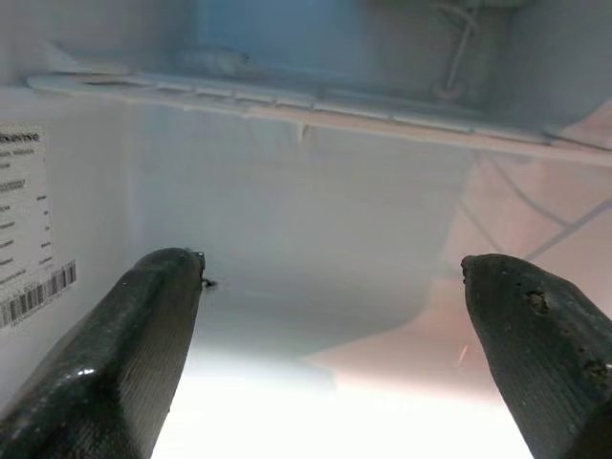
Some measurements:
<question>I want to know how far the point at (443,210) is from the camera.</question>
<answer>Close to 32.8 cm.</answer>
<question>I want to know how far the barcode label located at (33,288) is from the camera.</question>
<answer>Close to 23.2 cm.</answer>
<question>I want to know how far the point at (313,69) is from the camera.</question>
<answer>Close to 43.2 cm.</answer>
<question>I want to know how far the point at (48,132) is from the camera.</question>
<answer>Close to 22.1 cm.</answer>
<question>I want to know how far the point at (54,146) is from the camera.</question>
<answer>Close to 22.9 cm.</answer>
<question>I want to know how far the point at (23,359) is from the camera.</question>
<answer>Close to 23.1 cm.</answer>
